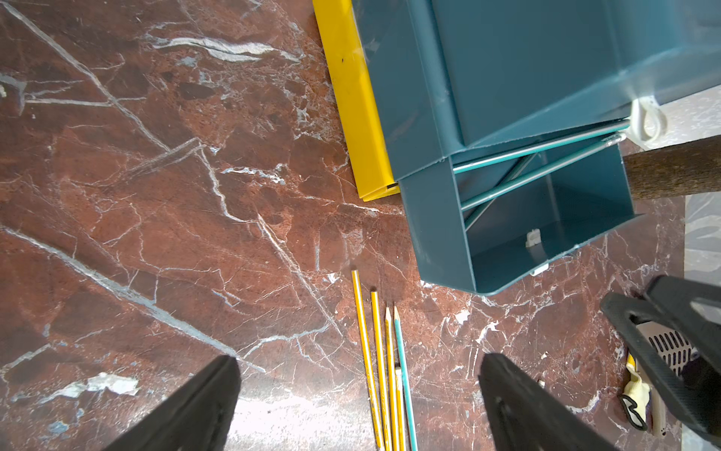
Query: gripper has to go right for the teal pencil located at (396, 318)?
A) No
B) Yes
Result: B)
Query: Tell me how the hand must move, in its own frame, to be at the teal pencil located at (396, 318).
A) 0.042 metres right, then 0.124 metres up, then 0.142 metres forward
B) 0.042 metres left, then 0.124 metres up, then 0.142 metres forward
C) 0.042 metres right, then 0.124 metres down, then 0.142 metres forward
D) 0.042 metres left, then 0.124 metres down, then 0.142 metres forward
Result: C)
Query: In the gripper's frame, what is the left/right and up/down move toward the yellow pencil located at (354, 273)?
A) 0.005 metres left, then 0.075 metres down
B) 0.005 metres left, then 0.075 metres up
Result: A)
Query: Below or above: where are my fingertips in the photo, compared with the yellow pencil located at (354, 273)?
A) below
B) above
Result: A)
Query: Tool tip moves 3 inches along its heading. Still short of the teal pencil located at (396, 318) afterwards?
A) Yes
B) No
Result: A)
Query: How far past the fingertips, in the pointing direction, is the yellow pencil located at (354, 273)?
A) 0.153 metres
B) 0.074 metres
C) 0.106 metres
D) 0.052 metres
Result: A)
